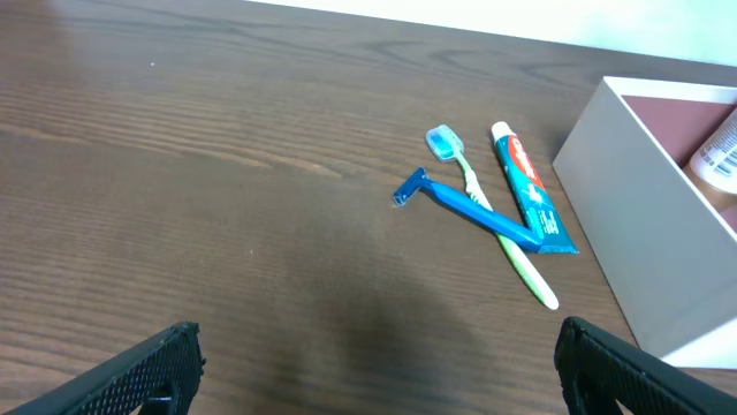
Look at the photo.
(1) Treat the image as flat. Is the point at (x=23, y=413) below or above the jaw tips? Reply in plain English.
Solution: The point at (x=23, y=413) appears below the jaw tips in the image.
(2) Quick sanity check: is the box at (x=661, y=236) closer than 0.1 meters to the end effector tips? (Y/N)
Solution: N.
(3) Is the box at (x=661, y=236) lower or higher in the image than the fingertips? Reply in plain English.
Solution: The box at (x=661, y=236) is higher in the image.
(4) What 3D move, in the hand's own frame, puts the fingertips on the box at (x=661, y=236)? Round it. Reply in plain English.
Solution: The fingertips will meet the box at (x=661, y=236) after a gripper-frame move of 0.17 meters to the right, 0.04 meters down and 0.12 meters forward.
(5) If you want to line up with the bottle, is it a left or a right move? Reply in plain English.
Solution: Relative to my fingers, the bottle is on my right.
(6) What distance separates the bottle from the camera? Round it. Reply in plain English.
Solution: The camera's distance to the bottle comes out to 0.31 meters.
